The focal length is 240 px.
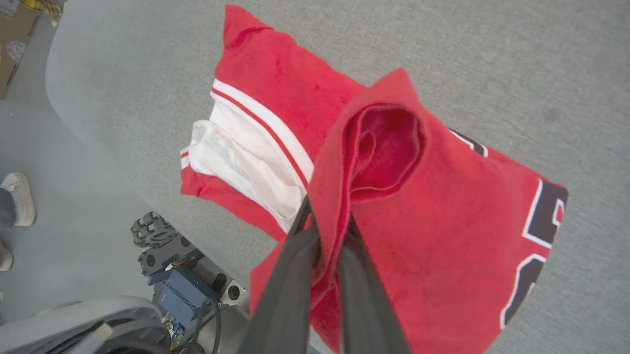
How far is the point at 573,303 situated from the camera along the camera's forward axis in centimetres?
13.6

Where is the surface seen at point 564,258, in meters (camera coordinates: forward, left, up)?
(0.139, -0.149, -0.050)

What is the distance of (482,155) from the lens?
0.150 meters

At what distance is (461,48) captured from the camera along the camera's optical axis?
0.531 ft

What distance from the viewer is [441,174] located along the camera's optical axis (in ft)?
0.458

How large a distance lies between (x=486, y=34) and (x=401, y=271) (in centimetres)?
16.5

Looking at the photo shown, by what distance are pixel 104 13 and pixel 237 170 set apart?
0.304m

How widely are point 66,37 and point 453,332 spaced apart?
21.57 inches

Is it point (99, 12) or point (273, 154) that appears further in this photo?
point (99, 12)

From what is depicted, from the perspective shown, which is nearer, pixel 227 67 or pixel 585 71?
pixel 585 71

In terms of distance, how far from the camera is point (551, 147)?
14.3cm

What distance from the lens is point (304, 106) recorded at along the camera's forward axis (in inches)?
6.70

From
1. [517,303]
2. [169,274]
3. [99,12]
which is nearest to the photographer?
[517,303]

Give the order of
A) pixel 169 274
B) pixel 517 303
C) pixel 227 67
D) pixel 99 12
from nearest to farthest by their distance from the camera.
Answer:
pixel 517 303 < pixel 227 67 < pixel 99 12 < pixel 169 274

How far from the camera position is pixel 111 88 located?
274mm

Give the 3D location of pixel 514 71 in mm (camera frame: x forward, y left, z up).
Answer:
(152, -127, 67)

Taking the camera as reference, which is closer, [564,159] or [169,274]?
[564,159]

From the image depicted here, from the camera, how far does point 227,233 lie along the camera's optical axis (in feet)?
0.758

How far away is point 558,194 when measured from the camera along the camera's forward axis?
0.139 meters

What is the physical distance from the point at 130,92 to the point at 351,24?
24.5 centimetres

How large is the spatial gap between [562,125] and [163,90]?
0.326 metres

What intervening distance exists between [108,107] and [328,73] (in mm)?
274

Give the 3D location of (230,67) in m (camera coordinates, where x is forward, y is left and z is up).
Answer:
(0.196, 0.069, 0.088)
